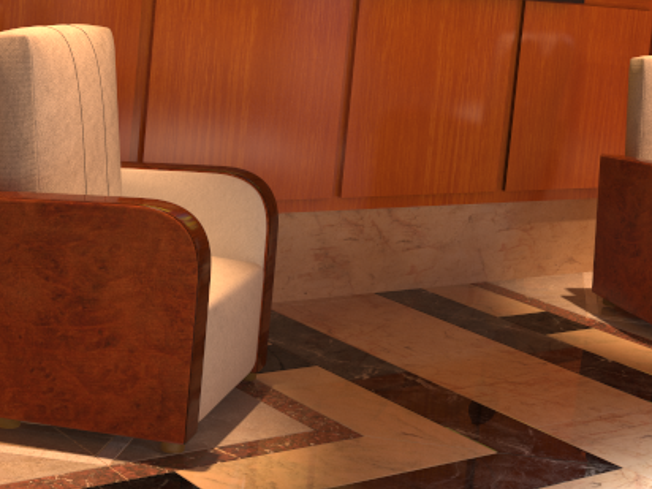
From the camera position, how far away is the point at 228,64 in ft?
15.1

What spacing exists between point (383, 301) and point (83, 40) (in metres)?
1.79

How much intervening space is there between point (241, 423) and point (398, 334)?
1.07m

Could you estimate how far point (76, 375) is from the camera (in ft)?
11.3

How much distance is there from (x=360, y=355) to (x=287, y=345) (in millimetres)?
231

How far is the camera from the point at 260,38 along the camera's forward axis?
464cm

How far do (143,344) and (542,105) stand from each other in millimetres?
2575

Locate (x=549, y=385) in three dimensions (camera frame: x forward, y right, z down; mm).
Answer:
(4257, 678, 426)

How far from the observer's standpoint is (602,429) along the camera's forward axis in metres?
3.89

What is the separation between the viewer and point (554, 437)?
379cm

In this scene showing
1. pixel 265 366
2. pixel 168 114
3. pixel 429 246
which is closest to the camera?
pixel 265 366

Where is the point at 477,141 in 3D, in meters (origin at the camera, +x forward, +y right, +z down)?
(5.32, 0.58, -0.39)

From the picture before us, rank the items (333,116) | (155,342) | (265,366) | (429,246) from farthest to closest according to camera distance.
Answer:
(429,246), (333,116), (265,366), (155,342)

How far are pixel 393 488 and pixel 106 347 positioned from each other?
0.75m

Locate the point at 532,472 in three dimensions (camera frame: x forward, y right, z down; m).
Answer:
(3.53, 0.52, 0.56)

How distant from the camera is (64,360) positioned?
3435mm

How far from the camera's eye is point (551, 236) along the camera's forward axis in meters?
5.72

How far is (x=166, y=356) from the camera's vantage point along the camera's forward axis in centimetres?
338

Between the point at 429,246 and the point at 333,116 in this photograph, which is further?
the point at 429,246

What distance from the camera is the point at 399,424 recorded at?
380 centimetres

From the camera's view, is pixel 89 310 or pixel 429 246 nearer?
pixel 89 310

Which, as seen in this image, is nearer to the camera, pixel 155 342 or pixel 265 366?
pixel 155 342

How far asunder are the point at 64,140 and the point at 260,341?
83 centimetres
